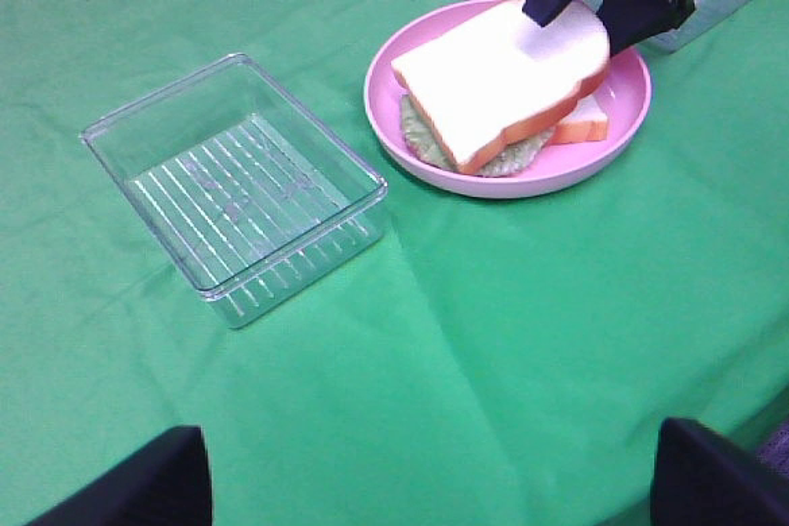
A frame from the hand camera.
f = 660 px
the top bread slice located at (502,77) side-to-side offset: Right: 6 cm.
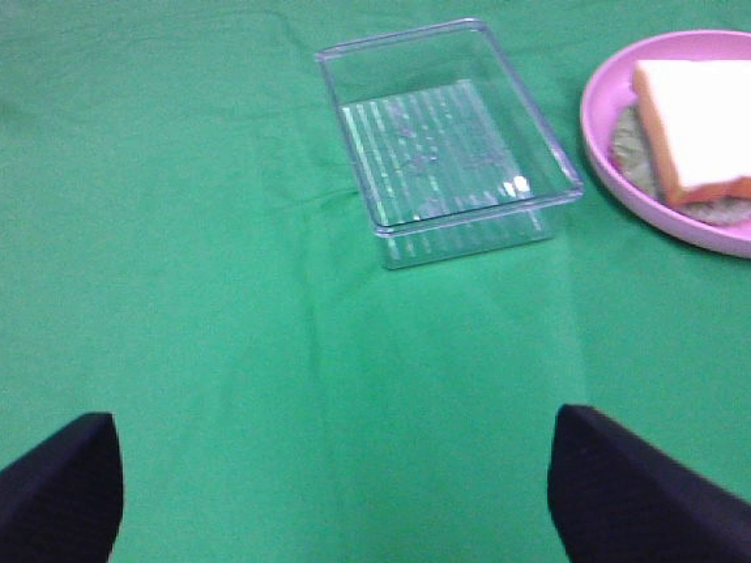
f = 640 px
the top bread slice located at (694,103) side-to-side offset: Right: 25 cm.
